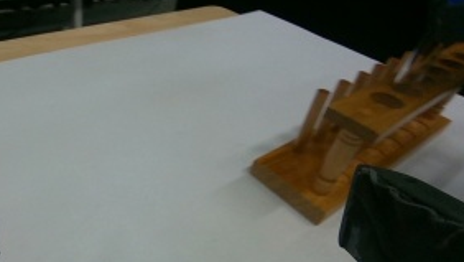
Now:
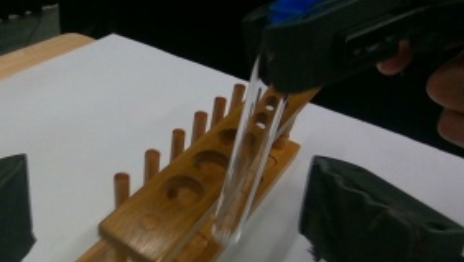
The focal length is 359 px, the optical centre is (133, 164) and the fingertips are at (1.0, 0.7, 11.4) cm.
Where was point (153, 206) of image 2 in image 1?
[367, 104]
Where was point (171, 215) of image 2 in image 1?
[383, 111]
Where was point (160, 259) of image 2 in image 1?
[381, 131]
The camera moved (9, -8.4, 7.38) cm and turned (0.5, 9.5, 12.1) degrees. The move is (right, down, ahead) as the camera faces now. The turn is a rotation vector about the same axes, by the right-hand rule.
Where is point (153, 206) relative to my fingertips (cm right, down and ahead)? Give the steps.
Match in image 1: (367, 104)
Lens distortion: small
Corrected for the turn = (367, 104) rotated by (-0.5, -9.5, -12.1) degrees = (275, 74)
Parallax in y = 74 - 206 = -132 px
Pixels from centre = 74 - 164 = -90 px
Depth = (focal length * move down - pixels from centre * move ahead) / parallax = (359 * (-8.4) - (-90) * 7.38) / (-132) = (-3015.6 - (-664.2)) / (-132) = -2351.4 / (-132) = 17.8 cm
Right of the camera = (x - centre x) * depth / focal length = (153 - 133) * 17.8 / 359 = 1.0 cm
Down from the camera = (y - centre y) * depth / focal length = (206 - 164) * 17.8 / 359 = 2.1 cm
Offset = (right, down, depth) - fingertips = (1.0, 2.1, 17.8) - (1.0, 0.7, 11.4) = (0.0, 1.4, 6.4) cm
Between the fingers? no
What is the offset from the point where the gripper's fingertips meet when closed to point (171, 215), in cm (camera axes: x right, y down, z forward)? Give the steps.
Match in image 1: (383, 111)
Lens distortion: small
Corrected for the turn = (383, 111) rotated by (-0.5, -9.5, -12.1) degrees = (289, 78)
Parallax in y = 78 - 215 = -137 px
Pixels from centre = 78 - 164 = -86 px
Depth = (focal length * move down - pixels from centre * move ahead) / parallax = (359 * (-8.4) - (-86) * 7.38) / (-137) = (-3015.6 - (-634.68)) / (-137) = -2380.92 / (-137) = 17.4 cm
Right of the camera = (x - centre x) * depth / focal length = (171 - 133) * 17.4 / 359 = 1.8 cm
Down from the camera = (y - centre y) * depth / focal length = (215 - 164) * 17.4 / 359 = 2.5 cm
Offset = (right, down, depth) - fingertips = (1.8, 2.5, 17.4) - (1.0, 0.7, 11.4) = (0.8, 1.8, 6.0) cm
Between the fingers? no
